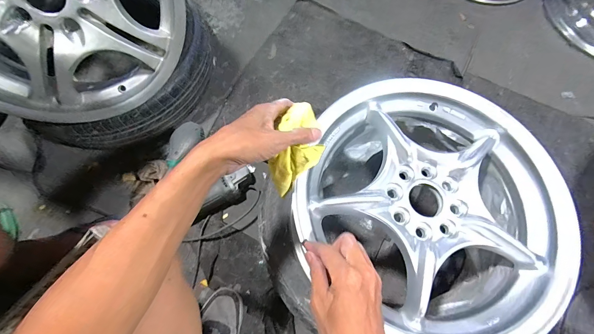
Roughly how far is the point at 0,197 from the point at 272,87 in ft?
2.683

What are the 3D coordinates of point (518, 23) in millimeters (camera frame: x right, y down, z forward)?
(713, -460, 921)

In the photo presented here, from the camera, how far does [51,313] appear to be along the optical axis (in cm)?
23.3

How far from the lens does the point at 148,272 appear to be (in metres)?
0.275

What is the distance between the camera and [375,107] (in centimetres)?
49.6

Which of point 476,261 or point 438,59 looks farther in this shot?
point 438,59

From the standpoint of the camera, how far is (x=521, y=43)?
90.3cm

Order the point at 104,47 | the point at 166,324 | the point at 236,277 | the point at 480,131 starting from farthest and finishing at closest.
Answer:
1. the point at 236,277
2. the point at 104,47
3. the point at 480,131
4. the point at 166,324

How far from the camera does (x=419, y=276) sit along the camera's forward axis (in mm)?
385

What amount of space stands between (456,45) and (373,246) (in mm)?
681

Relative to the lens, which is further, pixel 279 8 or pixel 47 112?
pixel 279 8

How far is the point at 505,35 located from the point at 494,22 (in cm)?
5.4

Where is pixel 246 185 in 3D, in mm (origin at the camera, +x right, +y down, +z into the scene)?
(-129, 48, 734)

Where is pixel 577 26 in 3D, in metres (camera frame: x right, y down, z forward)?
(0.934, -0.467, 0.954)

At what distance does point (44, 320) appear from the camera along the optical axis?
23.1 cm

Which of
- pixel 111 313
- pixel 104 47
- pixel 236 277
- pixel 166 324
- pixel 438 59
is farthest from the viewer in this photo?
pixel 438 59

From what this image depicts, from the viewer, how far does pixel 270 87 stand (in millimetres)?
851

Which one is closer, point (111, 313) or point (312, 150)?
point (111, 313)

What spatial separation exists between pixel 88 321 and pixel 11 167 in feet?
2.741

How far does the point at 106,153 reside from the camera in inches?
29.63

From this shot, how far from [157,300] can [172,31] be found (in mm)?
536

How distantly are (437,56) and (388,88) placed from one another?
0.554 meters

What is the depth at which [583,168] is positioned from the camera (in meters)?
0.780
